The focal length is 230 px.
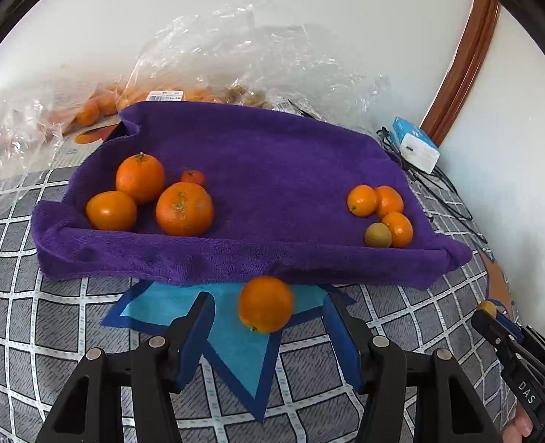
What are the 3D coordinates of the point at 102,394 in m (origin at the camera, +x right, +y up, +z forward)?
(-0.052, -0.051, 0.039)

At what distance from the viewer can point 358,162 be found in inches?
11.69

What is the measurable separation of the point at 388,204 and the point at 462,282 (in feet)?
0.473

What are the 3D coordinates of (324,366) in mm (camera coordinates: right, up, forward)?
(34, -92, 123)

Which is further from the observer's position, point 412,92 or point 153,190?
point 412,92

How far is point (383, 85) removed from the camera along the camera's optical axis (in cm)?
29.9

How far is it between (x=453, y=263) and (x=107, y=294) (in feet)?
0.996

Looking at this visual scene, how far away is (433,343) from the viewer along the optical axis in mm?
147

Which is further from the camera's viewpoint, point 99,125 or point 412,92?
point 412,92

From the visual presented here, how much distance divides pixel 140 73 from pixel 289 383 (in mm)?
407

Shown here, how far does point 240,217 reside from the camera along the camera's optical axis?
7.16 inches

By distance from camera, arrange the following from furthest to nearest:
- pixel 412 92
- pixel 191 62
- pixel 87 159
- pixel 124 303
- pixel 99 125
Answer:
pixel 412 92
pixel 191 62
pixel 99 125
pixel 87 159
pixel 124 303

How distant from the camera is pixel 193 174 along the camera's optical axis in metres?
0.175

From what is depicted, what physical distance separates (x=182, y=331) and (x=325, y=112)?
36.1 cm

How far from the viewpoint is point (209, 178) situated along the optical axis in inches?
7.99

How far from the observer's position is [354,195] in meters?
0.212

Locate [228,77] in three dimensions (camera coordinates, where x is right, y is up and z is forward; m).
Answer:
(-0.069, 0.229, 0.308)

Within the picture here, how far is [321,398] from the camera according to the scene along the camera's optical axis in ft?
0.353

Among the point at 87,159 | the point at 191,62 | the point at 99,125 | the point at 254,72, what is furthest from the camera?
the point at 254,72

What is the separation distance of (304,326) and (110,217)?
5.92 inches

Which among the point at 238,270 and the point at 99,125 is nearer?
the point at 238,270

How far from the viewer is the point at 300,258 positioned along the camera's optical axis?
13.8 cm

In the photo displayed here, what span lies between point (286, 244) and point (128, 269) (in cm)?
10.1
